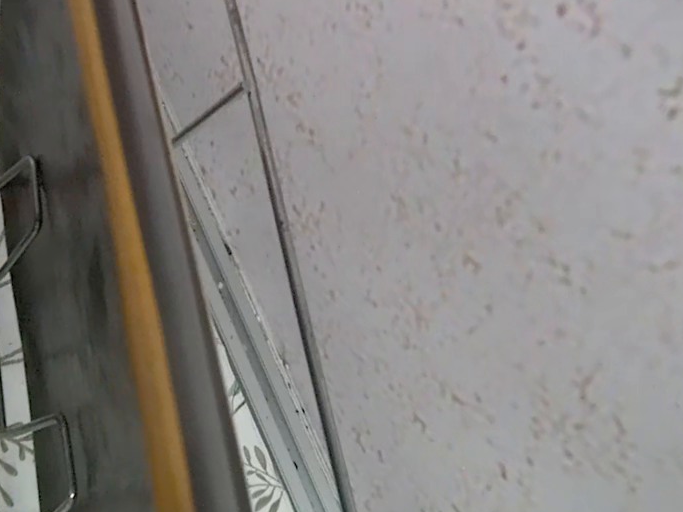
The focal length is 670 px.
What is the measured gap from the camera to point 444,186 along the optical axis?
1.063 ft

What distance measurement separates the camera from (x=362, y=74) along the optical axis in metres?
0.336

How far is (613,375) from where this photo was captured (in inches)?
11.76

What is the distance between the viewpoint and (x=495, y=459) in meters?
0.345

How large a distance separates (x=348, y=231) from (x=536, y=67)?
12.6 cm

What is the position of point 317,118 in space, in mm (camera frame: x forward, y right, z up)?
(361, -15, 69)

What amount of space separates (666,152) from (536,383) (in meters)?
0.110

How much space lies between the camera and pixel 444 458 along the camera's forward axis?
365mm

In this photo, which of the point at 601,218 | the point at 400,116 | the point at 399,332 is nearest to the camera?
the point at 601,218

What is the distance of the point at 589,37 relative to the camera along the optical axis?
270 millimetres

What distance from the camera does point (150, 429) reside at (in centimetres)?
6.4

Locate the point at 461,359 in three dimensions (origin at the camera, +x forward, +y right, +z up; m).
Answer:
(0.343, 0.056, -0.047)

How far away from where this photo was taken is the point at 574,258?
29.6 cm

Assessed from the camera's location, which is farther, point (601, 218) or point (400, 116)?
point (400, 116)

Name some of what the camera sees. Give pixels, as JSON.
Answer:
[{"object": "black plate", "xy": [75, 239]}]

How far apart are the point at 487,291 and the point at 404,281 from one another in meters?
0.045

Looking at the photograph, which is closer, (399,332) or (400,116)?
(400,116)

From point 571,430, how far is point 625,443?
0.022 meters
